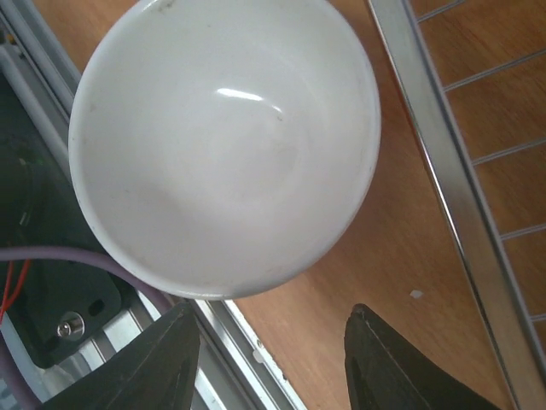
From the end effector's own viewpoint, up or down to point at the aluminium rail at [214, 342]?
down
distance left right from fingers to the aluminium rail at [214, 342]? [centimetres]
left 3.0
Tell me the along-axis distance from the gripper's tips to the plain white bowl at [226, 145]. [centimetres] Just the number.
8.8
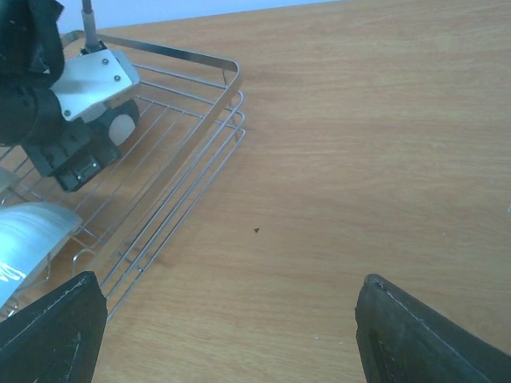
distance left right from fingers to the white bowl at [8, 253]? [centimetres]
left 17.7
Tell me the along-axis distance from the gripper's tips to the white bowl at [8, 253]. [centimetres] Just the number.
14.3
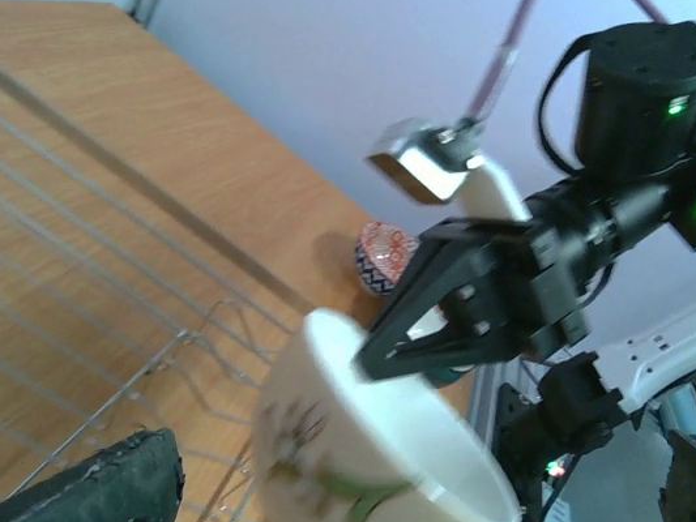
distance left right from fingers to the bowl at [366, 467]? [centimetres]
left 1.6
Tell me the along-axis distance from the gripper's tips to the bowl at [366, 467]. [centimetres] Just the number.
4.4
